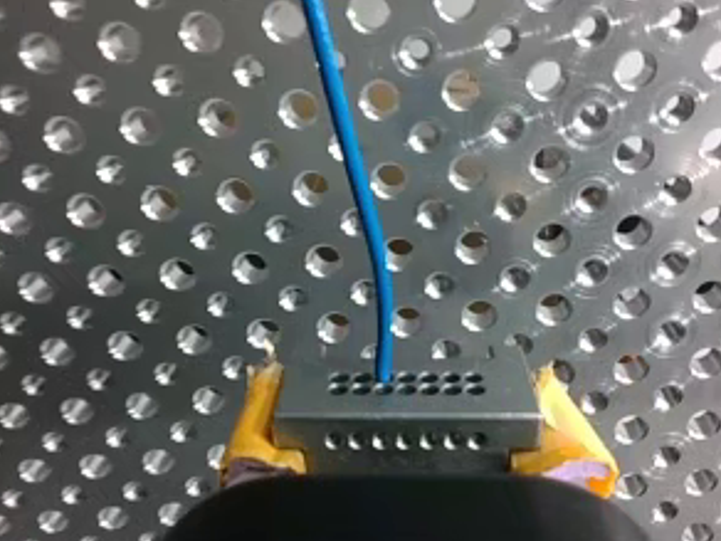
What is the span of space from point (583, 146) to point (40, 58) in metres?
0.134

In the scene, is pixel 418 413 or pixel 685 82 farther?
pixel 685 82

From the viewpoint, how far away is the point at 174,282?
20.7cm

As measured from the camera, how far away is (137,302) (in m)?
0.209

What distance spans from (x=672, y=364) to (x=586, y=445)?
100 mm

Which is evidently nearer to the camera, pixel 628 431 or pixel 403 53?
pixel 403 53

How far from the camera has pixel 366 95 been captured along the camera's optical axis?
0.182 m

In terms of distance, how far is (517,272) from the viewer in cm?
19.6

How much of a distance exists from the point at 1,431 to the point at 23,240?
6.4cm

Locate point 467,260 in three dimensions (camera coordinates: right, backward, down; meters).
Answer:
(0.028, -0.196, -0.003)

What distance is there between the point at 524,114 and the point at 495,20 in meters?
0.023

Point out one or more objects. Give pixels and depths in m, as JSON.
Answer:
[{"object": "grey connector", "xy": [408, 416], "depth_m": 0.112}]

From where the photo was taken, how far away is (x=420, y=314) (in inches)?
7.98

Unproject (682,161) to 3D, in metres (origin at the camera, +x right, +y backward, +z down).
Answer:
(0.079, -0.180, -0.027)

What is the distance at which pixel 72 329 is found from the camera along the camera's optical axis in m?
0.214

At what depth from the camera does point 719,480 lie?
0.214 m

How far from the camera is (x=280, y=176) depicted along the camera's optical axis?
191 mm

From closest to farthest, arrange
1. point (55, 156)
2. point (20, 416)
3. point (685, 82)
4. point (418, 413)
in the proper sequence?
point (418, 413) → point (685, 82) → point (55, 156) → point (20, 416)
